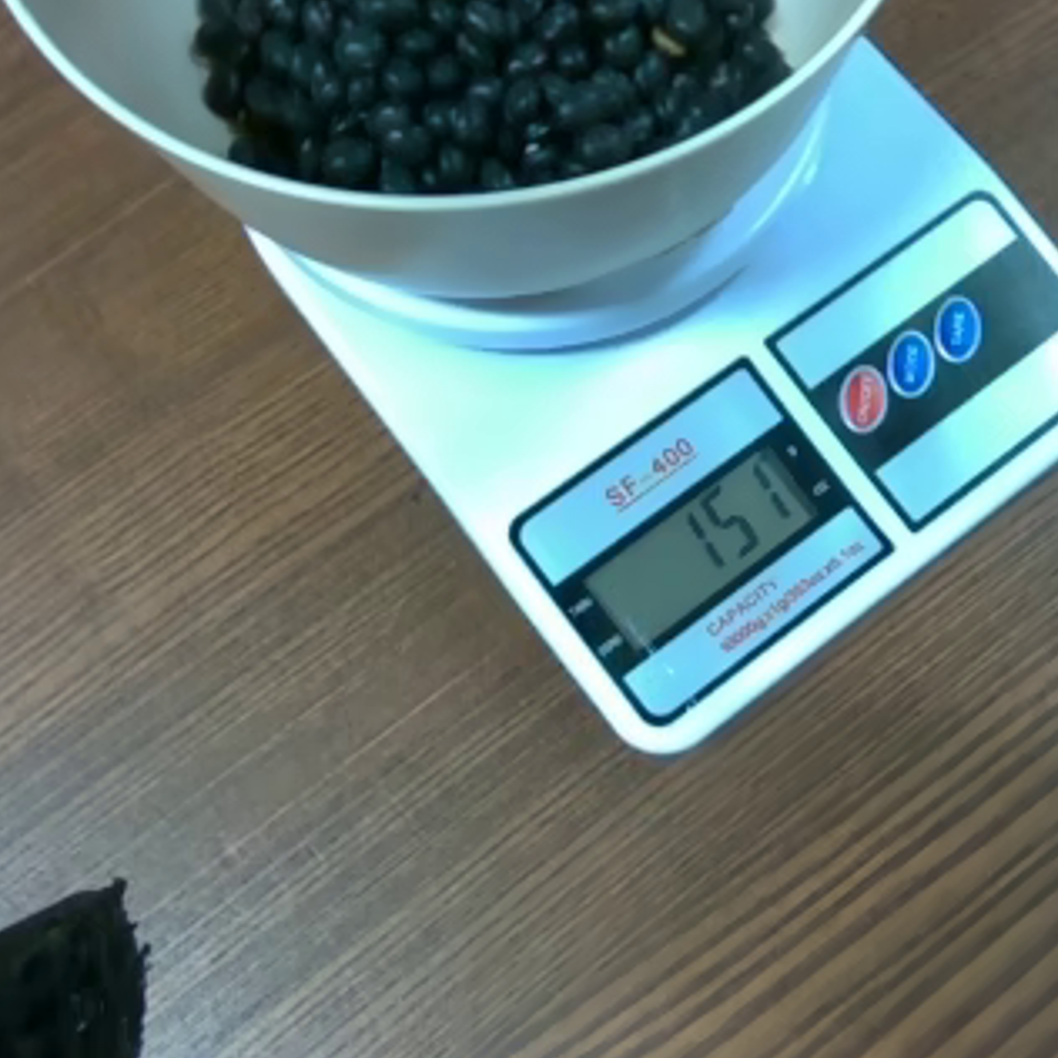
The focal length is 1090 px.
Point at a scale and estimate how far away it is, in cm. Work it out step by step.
Pixel: (718, 433)
Endpoints: (453, 508), (951, 128)
Size in pixels = sqrt((951 - 453)**2 + (508 - 128)**2) = 626 px
Actual size ~ 15.0 cm
Depth = focal length * actual size / size in pixels = 1090 * 15.0 / 626 = 26.1 cm
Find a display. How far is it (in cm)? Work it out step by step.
Pixel: (741, 520)
Endpoints: (609, 618), (791, 480)
Size in pixels = sqrt((791 - 609)**2 + (618 - 480)**2) = 228 px
Actual size ~ 5.1 cm
Depth = focal length * actual size / size in pixels = 1090 * 5.1 / 228 = 24.4 cm
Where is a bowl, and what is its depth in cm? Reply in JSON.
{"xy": [510, 242], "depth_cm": 18.1}
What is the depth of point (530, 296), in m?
0.23
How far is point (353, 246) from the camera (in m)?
0.18
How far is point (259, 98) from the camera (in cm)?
22.8
